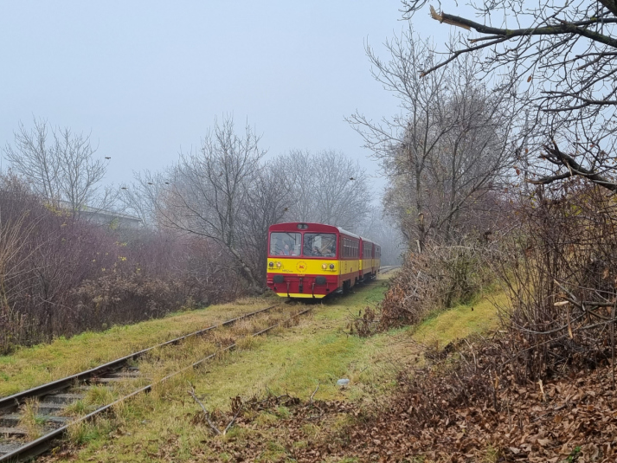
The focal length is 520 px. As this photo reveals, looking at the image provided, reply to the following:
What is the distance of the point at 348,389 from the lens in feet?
24.7

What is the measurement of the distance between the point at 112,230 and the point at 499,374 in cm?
2676

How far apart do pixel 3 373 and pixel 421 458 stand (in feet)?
24.7

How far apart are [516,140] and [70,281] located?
12.4 m

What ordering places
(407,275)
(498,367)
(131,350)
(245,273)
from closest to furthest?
(498,367) < (131,350) < (407,275) < (245,273)

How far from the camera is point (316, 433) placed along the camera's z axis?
583 centimetres

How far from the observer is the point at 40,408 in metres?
7.04

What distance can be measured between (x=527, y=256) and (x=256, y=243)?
18.5 meters

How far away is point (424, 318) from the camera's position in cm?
1131

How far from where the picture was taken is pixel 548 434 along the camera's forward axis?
4.08 meters

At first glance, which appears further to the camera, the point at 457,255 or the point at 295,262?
the point at 295,262

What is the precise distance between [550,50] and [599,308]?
2.80 metres

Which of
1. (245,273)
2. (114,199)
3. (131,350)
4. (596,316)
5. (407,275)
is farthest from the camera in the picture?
(114,199)

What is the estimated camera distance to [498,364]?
567 centimetres

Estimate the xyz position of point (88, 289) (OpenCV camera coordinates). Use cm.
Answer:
(-618, 163, 1449)

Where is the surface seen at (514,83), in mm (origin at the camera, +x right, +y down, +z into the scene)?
(2479, -1781, 6193)

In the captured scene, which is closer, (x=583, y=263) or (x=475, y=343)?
(x=583, y=263)

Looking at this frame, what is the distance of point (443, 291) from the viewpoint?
1156cm

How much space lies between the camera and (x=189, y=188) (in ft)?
177

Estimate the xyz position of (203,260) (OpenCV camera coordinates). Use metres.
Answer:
(-4.60, 1.29, 22.62)

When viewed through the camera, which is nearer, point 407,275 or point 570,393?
point 570,393

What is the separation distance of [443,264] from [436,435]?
719 cm

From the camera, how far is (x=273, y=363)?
935cm
